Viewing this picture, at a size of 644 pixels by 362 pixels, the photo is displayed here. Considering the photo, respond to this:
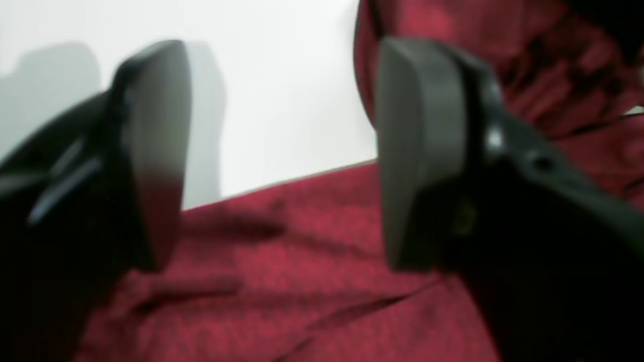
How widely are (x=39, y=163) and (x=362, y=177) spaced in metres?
0.161

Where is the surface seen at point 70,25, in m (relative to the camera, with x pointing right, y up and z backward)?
(-0.094, 0.058, -0.194)

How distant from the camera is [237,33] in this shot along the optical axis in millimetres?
214

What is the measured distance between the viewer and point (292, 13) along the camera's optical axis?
0.727 ft

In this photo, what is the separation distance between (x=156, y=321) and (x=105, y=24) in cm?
11.2

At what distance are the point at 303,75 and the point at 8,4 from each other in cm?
11.4

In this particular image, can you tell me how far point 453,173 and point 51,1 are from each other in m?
0.174

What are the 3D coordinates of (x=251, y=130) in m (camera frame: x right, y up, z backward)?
(-0.028, 0.020, -0.214)

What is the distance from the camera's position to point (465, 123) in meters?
0.086

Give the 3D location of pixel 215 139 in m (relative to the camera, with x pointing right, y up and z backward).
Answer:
(-0.041, 0.016, -0.210)

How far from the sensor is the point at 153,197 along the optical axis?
0.098m

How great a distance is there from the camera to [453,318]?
23.8 centimetres

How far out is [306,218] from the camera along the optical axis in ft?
0.726

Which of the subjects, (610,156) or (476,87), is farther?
(610,156)

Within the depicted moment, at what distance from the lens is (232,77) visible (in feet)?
0.698

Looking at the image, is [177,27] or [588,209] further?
[177,27]

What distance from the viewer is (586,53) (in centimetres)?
24.2

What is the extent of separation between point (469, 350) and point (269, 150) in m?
0.118

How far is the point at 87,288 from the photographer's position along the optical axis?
0.091 m

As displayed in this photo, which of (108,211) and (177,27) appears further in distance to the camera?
(177,27)

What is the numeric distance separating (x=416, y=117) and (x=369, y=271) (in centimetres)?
14.7
